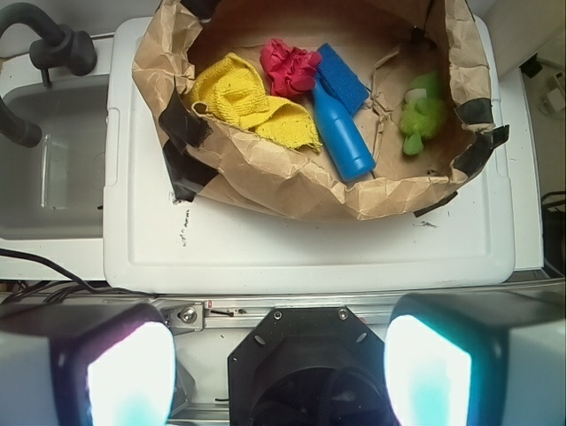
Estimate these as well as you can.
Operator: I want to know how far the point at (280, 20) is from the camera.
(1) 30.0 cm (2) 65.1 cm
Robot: 1
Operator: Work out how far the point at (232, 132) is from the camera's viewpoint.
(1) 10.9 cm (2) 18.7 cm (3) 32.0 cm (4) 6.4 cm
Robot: 2
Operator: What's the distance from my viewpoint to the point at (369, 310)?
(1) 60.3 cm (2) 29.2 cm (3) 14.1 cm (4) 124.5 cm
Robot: 2
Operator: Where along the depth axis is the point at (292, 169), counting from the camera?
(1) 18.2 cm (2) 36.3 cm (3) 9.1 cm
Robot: 1
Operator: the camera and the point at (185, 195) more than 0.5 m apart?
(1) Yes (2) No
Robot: 2
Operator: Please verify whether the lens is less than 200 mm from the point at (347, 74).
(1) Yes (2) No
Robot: 2
